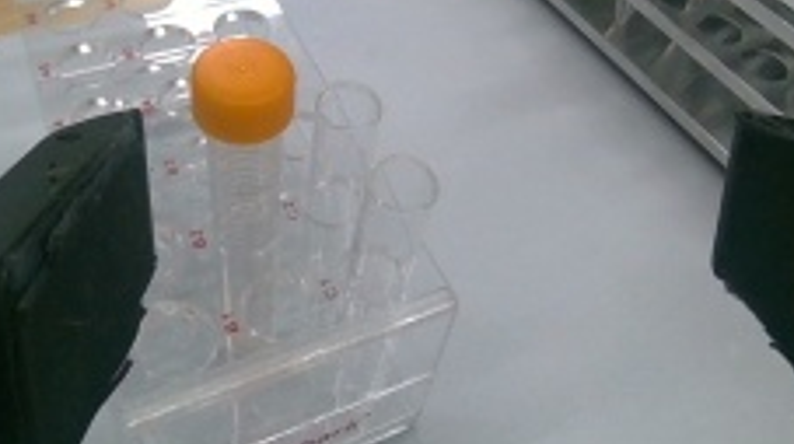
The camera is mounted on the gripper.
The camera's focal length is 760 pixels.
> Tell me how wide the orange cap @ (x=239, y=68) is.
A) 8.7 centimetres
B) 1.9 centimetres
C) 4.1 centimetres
B
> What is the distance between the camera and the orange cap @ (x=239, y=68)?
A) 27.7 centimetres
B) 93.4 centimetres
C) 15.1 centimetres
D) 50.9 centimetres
C
